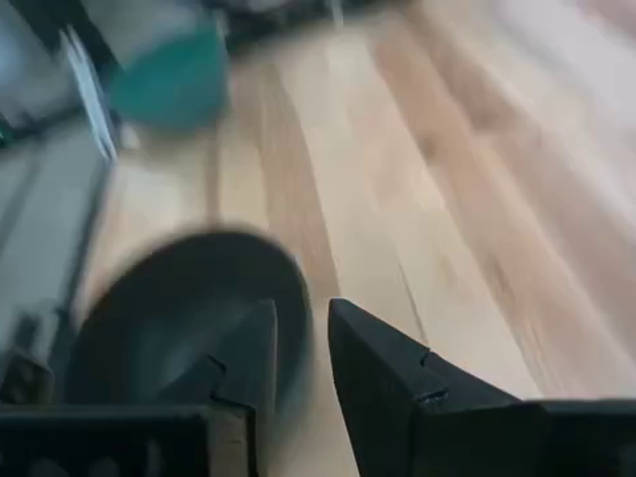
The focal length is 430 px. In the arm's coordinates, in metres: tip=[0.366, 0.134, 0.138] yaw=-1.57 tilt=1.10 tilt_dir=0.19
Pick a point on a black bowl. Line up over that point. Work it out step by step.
Black bowl: at (186, 333)
Where the gripper would land: (384, 463)
Error right in the image ≈ -0.113 m
Error up in the image ≈ 0.084 m
Image right, in the arm's axes = (cos(yaw), sin(yaw)) = (cos(-1.57), sin(-1.57)) = (0.001, -1.000)
Image up, in the arm's axes = (-sin(yaw), cos(yaw)) = (1.000, 0.001)
Move = error right × image right + error up × image up = -0.113 × (0.001, -1.000) + 0.084 × (1.000, 0.001) = (0.084, 0.113) m
Goal = tip + move = (0.366, 0.134) + (0.084, 0.113) = (0.450, 0.247) m
Length of the move = √(0.084² + 0.113²) = 0.141 m
Lined up before moving (within 0.02 m)? 0.141 ≥ 0.02, so no
